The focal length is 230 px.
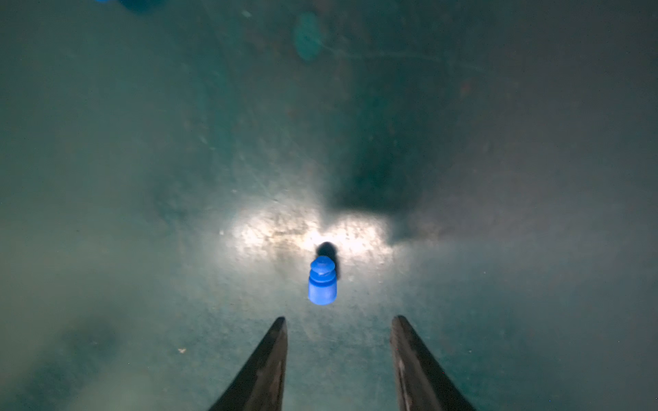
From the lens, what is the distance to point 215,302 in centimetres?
15.2

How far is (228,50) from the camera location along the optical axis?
0.097m

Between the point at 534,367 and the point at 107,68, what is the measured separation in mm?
270

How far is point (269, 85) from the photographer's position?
0.100 metres

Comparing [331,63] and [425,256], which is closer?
[331,63]

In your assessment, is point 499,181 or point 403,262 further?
point 403,262

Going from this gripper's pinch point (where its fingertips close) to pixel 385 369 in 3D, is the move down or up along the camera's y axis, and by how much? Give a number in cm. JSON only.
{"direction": "down", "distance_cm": 5.5}

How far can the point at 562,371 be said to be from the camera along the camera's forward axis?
135mm

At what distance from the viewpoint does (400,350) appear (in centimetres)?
8.3

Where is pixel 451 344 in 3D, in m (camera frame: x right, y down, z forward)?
(0.069, 0.081, 0.138)

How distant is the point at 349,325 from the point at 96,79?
7.02 inches

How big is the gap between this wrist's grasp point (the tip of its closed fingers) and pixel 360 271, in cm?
3.8

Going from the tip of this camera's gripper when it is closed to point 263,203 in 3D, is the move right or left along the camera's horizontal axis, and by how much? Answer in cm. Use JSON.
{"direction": "left", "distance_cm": 3.9}

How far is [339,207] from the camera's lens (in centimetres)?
11.6

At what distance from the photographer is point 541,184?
3.92 inches

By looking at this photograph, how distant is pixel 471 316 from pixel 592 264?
60 millimetres

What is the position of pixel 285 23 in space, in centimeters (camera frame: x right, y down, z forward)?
(-2.1, -6.5, 9.1)

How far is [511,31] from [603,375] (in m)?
0.183

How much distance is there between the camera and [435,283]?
124 millimetres

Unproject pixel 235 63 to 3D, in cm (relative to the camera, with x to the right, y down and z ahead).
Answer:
(-4.4, -5.4, 9.8)

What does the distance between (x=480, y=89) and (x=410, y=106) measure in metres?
0.027

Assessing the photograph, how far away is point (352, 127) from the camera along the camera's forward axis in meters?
0.101

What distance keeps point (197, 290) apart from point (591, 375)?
0.242 metres

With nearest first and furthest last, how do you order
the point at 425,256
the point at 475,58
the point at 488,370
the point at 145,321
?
the point at 475,58, the point at 425,256, the point at 488,370, the point at 145,321

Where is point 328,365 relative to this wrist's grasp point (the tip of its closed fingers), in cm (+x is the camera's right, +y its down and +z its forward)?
(-0.6, 5.6, 6.4)

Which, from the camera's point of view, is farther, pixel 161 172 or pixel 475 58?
pixel 161 172

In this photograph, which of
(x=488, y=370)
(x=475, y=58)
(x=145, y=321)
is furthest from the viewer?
(x=145, y=321)
